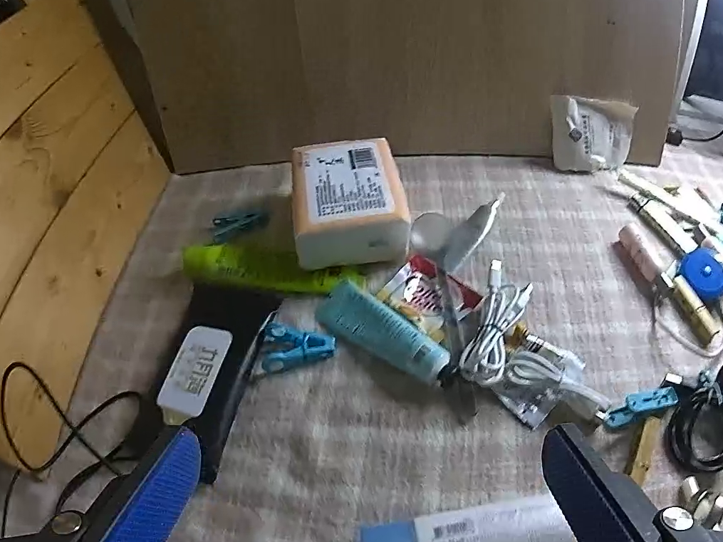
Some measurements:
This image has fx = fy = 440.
Q: Would the green tube at (264, 268) have to shift left in the image to move horizontally toward the teal tube at (385, 332)?
(1) yes
(2) no
A: 2
Q: For someone standing across from the camera and looking straight back at it, is the teal tube at (385, 332) to the left or right of the green tube at (264, 268)?
(1) left
(2) right
A: 1
